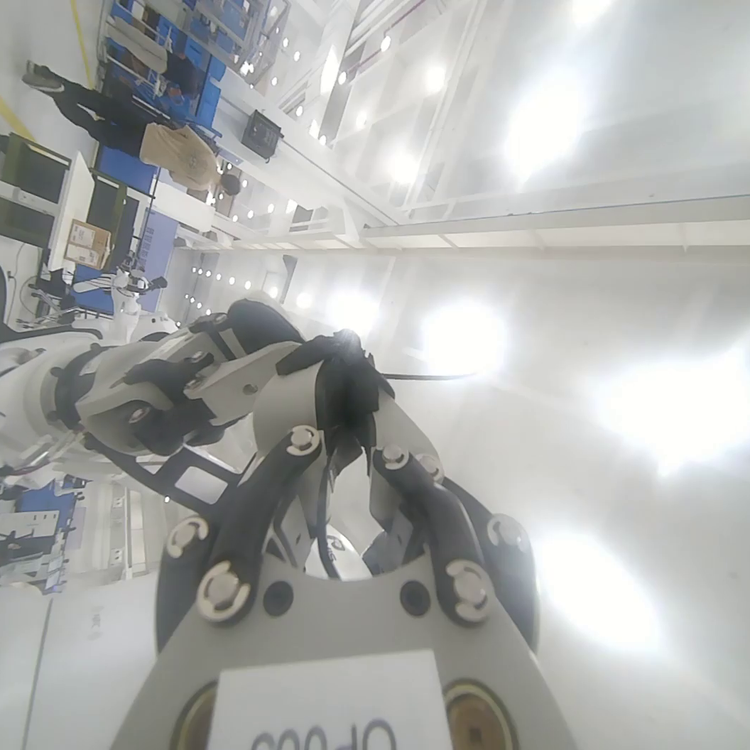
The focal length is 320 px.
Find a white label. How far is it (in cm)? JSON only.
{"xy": [383, 702], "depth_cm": 5.0}
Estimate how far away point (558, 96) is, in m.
2.642
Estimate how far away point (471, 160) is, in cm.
335.9
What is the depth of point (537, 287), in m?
2.572
